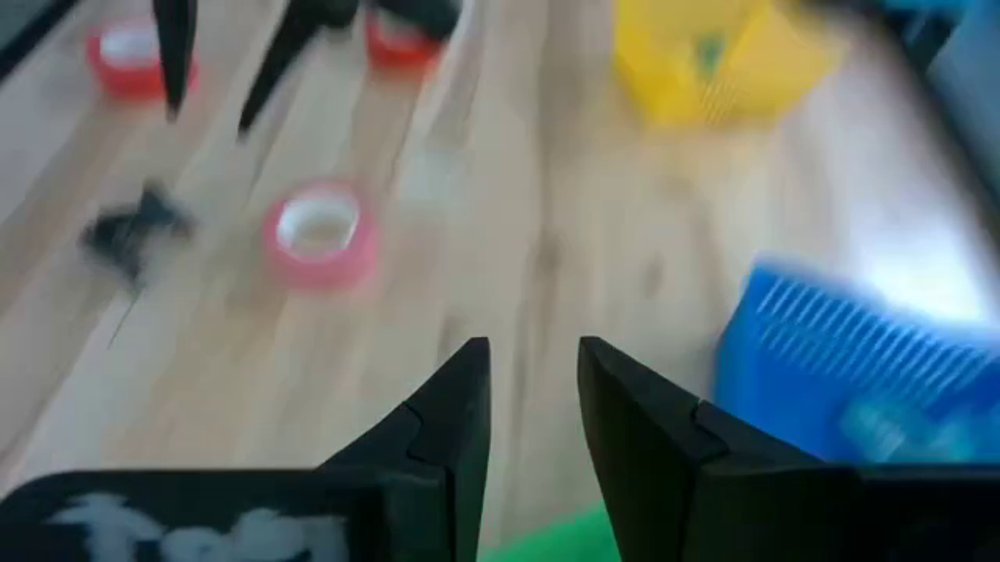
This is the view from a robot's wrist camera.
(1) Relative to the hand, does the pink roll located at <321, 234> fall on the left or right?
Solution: left
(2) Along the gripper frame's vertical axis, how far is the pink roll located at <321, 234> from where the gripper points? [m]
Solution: 0.028 metres down
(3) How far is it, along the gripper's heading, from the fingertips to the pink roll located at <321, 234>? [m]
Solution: about 0.201 metres
